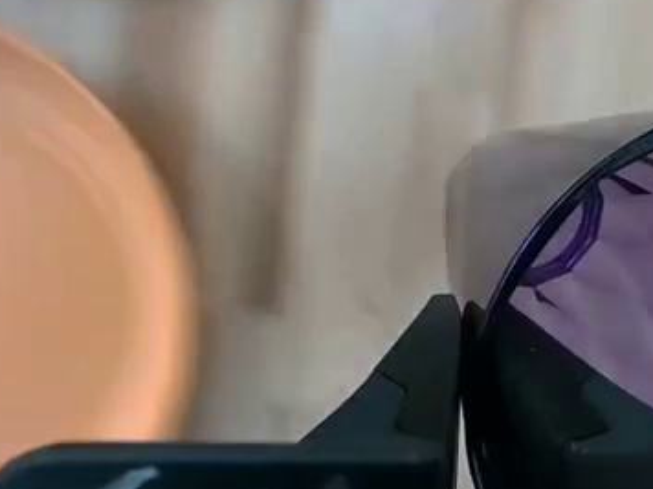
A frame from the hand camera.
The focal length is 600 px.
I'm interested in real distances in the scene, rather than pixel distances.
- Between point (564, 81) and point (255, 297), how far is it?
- ~17.9 cm.
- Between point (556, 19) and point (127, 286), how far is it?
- ~23.3 cm.
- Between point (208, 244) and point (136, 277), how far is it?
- ~3.3 cm.
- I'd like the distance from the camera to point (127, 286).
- ~27.5 cm.
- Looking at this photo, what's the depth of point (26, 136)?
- ~28.0 cm.
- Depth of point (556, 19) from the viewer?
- ~26.9 cm.
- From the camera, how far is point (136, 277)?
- ~27.2 cm.
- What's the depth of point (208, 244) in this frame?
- ~28.2 cm.
